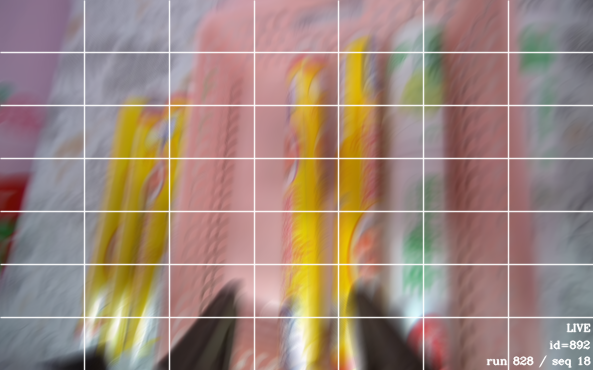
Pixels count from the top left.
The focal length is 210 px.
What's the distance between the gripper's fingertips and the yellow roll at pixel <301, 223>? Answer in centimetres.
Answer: approximately 10.5 centimetres
